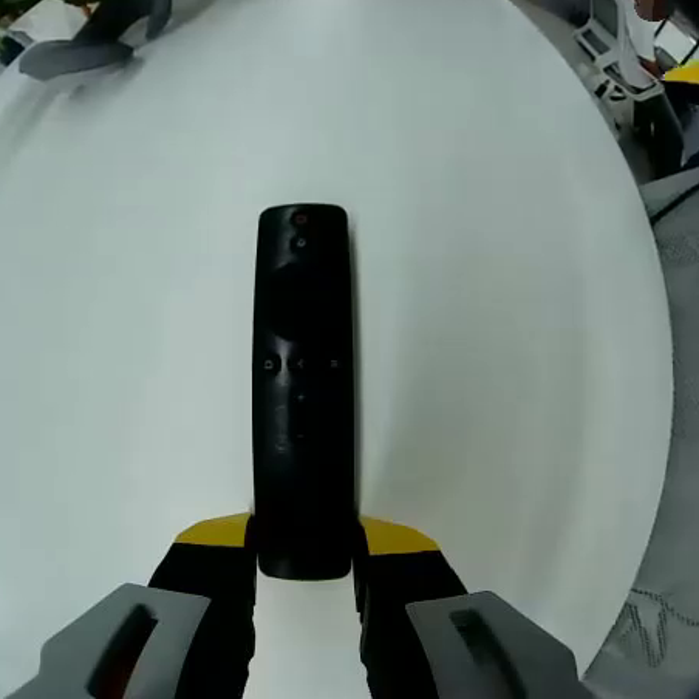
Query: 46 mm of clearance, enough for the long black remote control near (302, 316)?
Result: yes
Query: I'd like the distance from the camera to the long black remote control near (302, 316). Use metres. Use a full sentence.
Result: Relative to the camera, the long black remote control near (302, 316) sits at a depth of 0.113 m.
